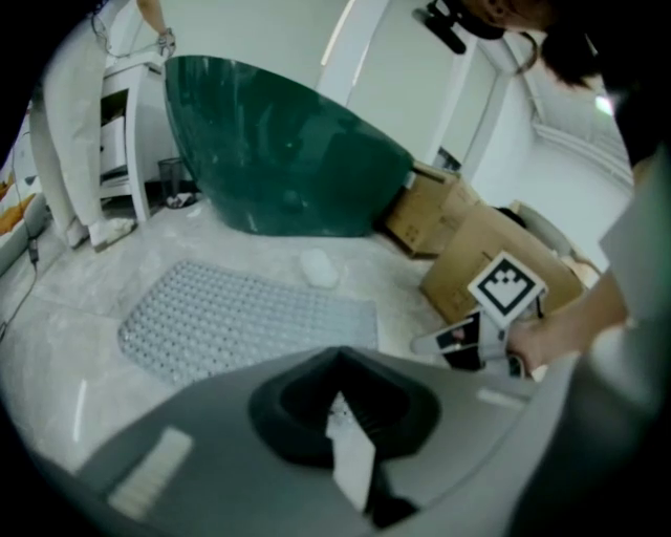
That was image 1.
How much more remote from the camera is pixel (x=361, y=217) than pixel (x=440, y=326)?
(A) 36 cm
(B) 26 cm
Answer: B
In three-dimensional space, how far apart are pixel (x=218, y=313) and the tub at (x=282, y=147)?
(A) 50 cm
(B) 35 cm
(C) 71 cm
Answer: A
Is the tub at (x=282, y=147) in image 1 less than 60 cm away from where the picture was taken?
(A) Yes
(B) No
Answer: A
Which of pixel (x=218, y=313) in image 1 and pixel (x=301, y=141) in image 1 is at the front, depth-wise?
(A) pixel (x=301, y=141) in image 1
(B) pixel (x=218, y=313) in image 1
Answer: B
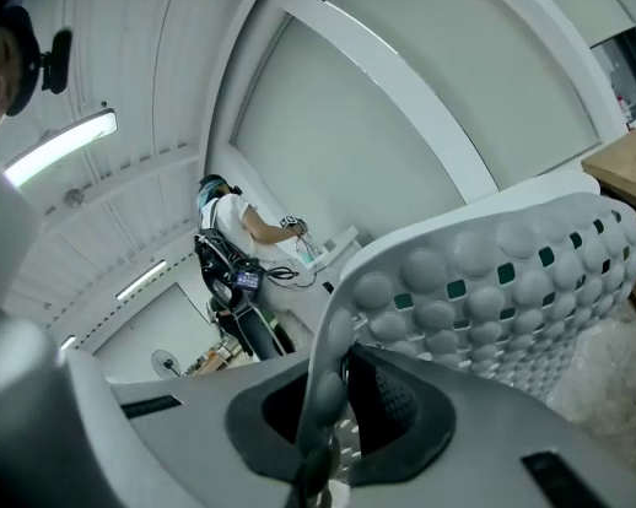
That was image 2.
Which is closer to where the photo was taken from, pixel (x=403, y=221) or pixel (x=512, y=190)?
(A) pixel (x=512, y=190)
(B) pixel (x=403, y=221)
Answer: A
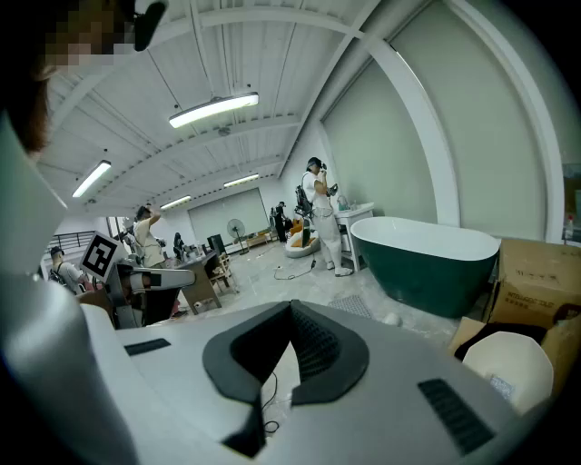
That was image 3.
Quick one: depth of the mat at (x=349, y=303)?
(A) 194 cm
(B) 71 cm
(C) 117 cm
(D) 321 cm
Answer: C
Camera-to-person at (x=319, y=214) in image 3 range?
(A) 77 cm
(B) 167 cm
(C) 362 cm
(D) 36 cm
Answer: B
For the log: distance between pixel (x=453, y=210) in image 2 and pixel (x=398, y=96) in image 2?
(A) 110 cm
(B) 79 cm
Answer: B
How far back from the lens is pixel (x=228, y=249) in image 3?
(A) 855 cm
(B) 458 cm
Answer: B
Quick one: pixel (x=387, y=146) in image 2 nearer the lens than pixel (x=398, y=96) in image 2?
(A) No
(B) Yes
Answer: A
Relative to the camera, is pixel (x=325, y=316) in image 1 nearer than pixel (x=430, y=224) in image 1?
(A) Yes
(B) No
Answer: A
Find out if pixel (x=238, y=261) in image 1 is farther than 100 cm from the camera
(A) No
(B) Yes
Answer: A
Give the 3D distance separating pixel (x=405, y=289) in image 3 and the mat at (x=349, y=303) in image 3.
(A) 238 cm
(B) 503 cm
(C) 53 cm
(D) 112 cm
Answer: C
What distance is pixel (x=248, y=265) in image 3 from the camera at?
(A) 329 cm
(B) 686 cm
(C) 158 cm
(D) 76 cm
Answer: A
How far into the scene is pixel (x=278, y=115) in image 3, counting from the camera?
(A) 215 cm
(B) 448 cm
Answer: A
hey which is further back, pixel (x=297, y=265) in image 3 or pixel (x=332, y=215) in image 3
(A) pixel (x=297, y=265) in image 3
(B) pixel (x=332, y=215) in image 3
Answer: A
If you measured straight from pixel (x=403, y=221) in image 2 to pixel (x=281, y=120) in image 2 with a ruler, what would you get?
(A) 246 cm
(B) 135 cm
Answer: B
